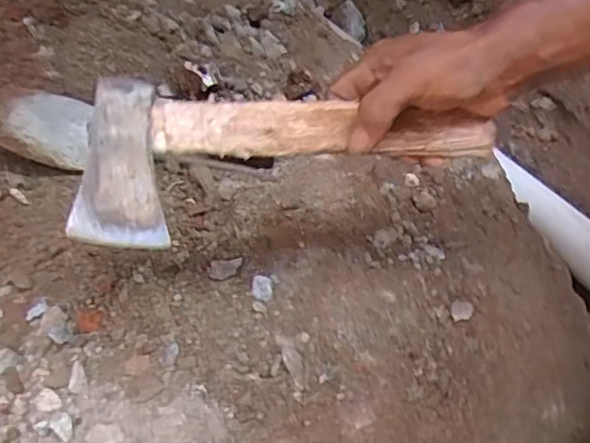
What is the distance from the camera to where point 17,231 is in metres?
0.526

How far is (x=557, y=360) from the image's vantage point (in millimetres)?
640

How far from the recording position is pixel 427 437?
536mm

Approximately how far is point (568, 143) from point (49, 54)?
80.7 centimetres

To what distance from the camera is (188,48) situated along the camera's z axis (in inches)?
28.42

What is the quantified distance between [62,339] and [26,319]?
3.6 centimetres

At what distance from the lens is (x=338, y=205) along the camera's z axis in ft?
2.107

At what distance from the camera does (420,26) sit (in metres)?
1.319

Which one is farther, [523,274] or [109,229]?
[523,274]

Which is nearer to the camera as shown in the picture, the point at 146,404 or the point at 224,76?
the point at 146,404

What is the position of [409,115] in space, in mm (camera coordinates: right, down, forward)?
(76, -71, 399)

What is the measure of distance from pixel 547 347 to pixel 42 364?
1.622ft

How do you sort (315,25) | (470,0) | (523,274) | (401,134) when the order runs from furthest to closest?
(470,0) > (315,25) > (523,274) > (401,134)

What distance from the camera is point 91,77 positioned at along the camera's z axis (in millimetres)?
627

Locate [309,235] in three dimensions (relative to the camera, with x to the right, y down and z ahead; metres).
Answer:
(0.015, 0.013, 0.601)

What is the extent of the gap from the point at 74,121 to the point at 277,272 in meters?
0.237

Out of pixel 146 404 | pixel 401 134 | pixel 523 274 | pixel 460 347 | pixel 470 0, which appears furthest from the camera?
pixel 470 0

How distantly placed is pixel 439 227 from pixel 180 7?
426 mm

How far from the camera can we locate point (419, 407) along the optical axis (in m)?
0.539

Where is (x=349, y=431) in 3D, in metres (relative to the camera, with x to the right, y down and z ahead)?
(0.046, 0.174, 0.503)

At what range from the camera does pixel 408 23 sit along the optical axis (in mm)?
1346

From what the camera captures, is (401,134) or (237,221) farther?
(237,221)

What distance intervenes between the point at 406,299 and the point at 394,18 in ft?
3.146
